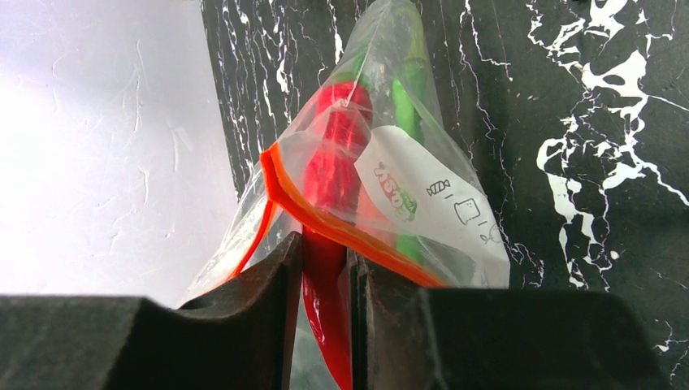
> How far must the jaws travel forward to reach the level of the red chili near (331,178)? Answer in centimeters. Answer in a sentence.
In the gripper's forward direction, the gap from the tips to the red chili near (331,178) measures 1.2 centimeters.
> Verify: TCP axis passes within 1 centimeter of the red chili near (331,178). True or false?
False
